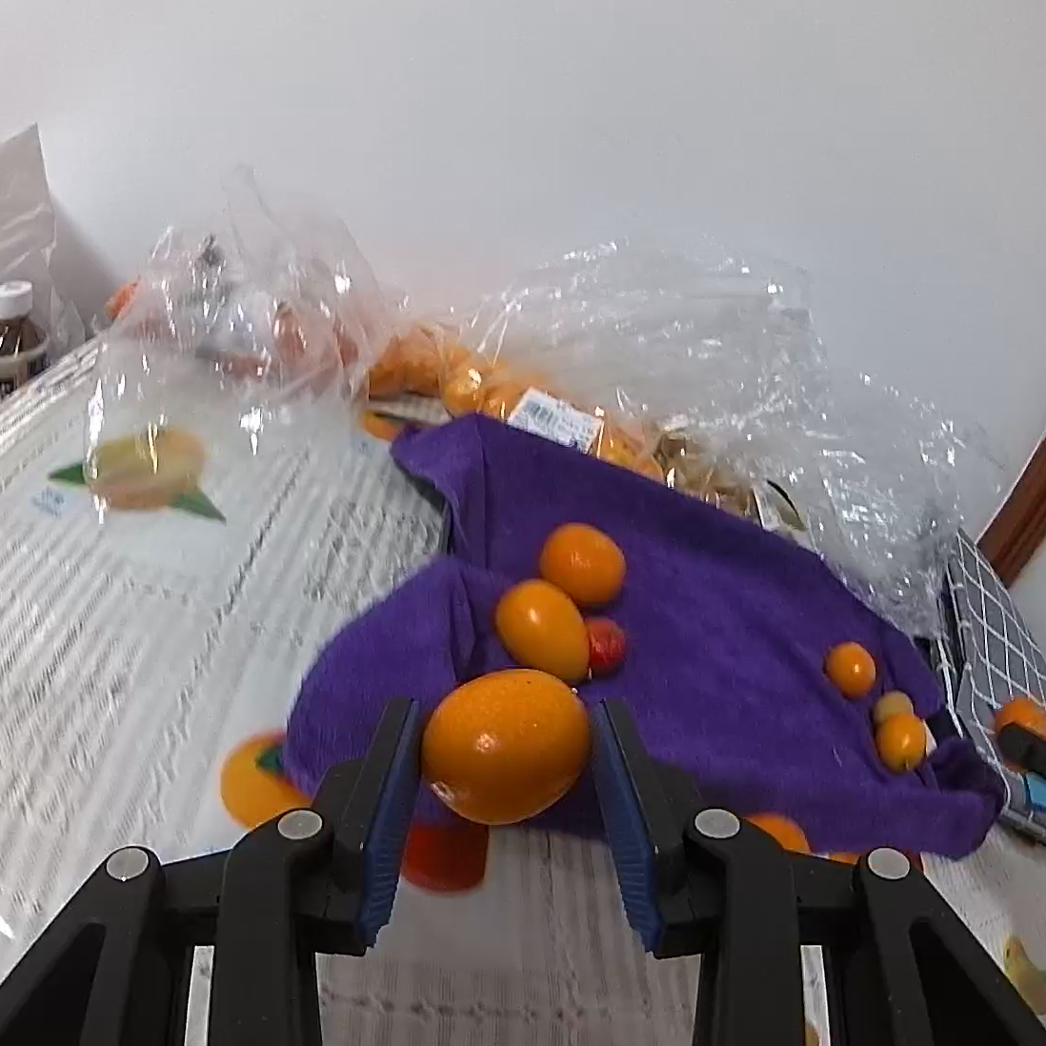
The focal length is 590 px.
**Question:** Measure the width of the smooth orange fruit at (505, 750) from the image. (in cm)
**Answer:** 3.6 centimeters

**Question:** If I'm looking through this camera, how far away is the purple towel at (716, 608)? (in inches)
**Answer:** 12.9 inches

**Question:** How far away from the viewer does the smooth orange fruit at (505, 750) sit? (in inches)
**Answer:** 4.3 inches

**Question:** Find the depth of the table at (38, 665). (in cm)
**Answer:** 14.3 centimeters

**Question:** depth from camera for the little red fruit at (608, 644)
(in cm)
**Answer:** 23.5 centimeters

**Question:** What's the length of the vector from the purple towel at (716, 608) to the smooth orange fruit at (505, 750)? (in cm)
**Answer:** 25.3 centimeters

